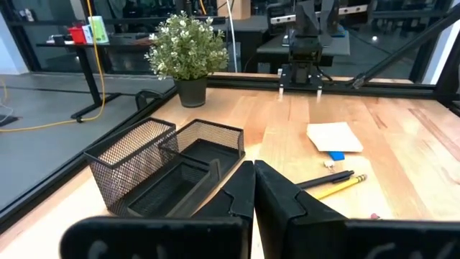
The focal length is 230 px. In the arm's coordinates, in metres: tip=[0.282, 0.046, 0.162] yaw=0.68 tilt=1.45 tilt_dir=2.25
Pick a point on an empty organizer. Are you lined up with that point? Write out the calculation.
Empty organizer: at (164, 167)
Spot straight below the gripper: below the picture
Error right in the picture ≈ -0.111 m
Error up in the picture ≈ 0.192 m
Picture right, in the arm's axes = (cos(yaw), sin(yaw)) = (cos(0.68), sin(0.68)) = (0.778, 0.629)
Picture up, in the arm's axes = (-sin(yaw), cos(yaw)) = (-0.629, 0.778)
Move = error right · picture right + error up · picture up = -0.111 · (0.778, 0.629) + 0.192 · (-0.629, 0.778) = (-0.207, 0.080) m
Goal = tip + move = (0.282, 0.046) + (-0.207, 0.080) = (0.075, 0.126) m
Length of the move = √((-0.207)² + 0.080²) = 0.222 m
Lined up (within 0.02 m)? 0.222 ≥ 0.02, so no
